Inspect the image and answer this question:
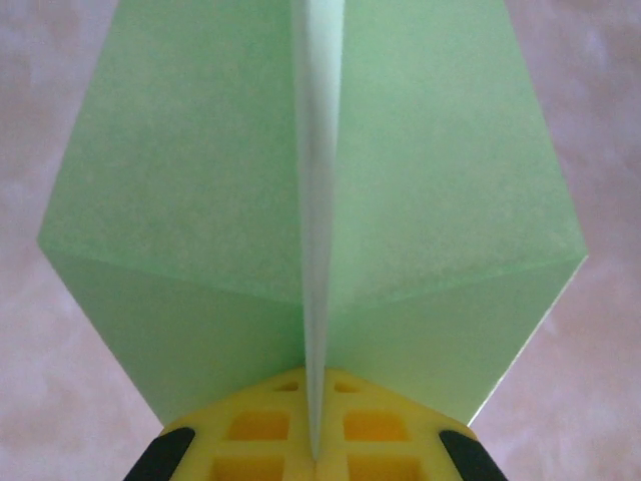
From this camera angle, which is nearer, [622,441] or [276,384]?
[276,384]

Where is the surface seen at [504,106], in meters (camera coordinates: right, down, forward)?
(0.043, -0.031, 0.087)

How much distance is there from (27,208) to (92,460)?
99 millimetres

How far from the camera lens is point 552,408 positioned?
0.588 feet

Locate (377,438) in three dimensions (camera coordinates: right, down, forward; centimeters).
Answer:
(1.2, 3.6, 7.2)

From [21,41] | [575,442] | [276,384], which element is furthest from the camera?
[575,442]

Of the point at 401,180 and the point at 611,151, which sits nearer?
the point at 401,180

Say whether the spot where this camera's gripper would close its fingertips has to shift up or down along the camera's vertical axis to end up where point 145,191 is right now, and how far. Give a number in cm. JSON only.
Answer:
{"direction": "up", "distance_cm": 4.4}

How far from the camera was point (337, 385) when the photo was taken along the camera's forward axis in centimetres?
8.1

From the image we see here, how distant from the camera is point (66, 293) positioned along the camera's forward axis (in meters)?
0.15

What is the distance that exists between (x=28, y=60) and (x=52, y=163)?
0.04m

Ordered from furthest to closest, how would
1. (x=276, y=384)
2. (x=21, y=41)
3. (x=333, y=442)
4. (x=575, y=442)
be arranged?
(x=575, y=442) → (x=21, y=41) → (x=276, y=384) → (x=333, y=442)

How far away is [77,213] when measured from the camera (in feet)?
0.25

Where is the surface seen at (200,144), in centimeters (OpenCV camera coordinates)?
(-2.3, -2.0, 7.8)

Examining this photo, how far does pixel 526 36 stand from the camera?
177mm

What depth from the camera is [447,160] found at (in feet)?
0.27

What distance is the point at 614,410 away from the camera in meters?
0.18

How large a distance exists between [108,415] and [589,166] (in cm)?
23.4

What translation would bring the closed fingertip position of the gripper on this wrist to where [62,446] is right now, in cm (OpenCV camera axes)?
(-9.7, 4.3, 5.5)

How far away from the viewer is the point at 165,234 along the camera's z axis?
77 millimetres

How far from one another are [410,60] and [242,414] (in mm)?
79

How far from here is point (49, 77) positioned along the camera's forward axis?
148 mm

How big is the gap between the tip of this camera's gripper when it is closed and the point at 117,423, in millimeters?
102

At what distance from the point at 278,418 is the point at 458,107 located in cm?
7.3

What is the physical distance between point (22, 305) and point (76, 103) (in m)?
0.08

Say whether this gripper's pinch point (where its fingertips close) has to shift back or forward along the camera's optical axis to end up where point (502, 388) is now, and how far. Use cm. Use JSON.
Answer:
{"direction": "forward", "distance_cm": 8.2}

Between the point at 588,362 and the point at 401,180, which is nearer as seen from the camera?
the point at 401,180
